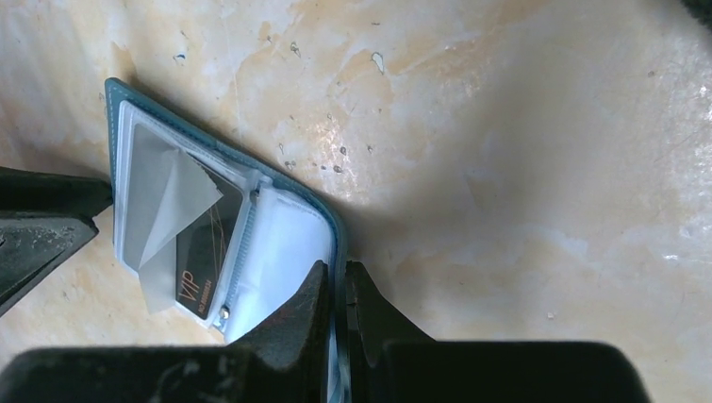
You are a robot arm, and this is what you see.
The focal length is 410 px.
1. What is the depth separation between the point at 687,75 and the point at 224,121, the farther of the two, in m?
0.067 m.
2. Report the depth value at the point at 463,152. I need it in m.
0.123 m.
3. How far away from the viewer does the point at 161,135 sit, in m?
0.165 m.
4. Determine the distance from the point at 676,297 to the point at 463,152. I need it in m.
0.070 m.
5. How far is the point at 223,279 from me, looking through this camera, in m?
0.181 m.
